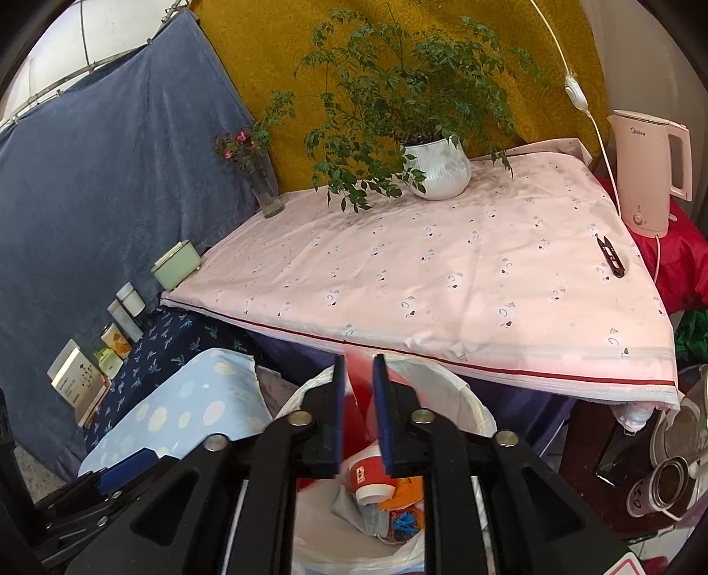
In this picture, how far from the camera is the green box located at (177,265)?
About 84.3 cm.
How long would a straight line from the potted plant located at (438,172) to the pink-clothed table located at (442,274) be?
About 27.1 cm.
What's the camera depth reading for the pink-clothed table located at (442,274)?
About 37.2 cm.
Are the camera and the potted plant located at (438,172) separated by more than 35 cm?
Yes.
From where this photo was taken, how far away is the flower vase located at (265,185)?
About 103.7 cm.
Next: depth of the surface at (199,240) minus depth of the cup located at (370,480).
About 71.8 cm.
please estimate depth for the surface at (229,209)
About 112.1 cm.
I need to know which of the surface at (377,135) and the surface at (557,323) is farther from the camera.
The surface at (377,135).
